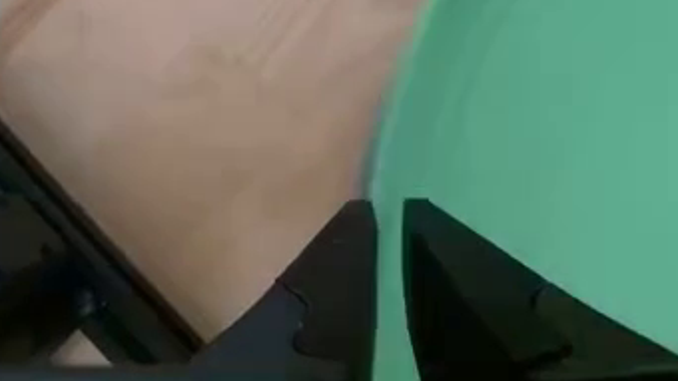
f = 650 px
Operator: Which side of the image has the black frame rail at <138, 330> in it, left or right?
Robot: Left
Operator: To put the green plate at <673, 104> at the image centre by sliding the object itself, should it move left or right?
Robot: Left
